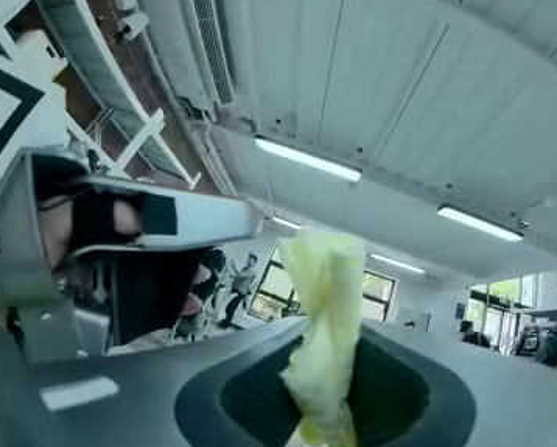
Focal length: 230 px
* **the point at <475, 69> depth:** 104 centimeters
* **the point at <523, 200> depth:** 176 centimeters
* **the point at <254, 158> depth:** 326 centimeters
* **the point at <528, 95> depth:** 93 centimeters
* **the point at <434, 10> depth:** 79 centimeters
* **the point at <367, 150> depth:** 226 centimeters
